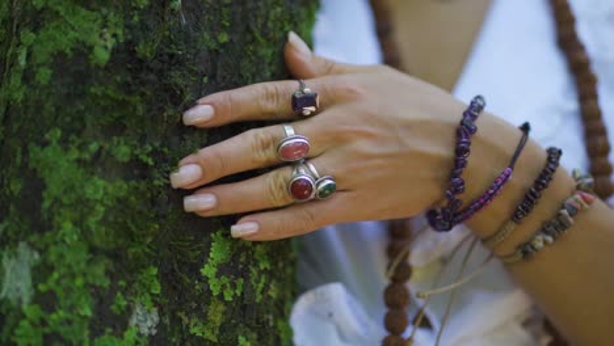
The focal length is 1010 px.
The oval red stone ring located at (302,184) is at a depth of 56 cm.
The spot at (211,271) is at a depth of 55 cm.
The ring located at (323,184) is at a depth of 56 cm.
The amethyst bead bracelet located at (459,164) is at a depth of 59 cm.
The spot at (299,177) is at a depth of 56 cm.
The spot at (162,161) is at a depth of 53 cm.
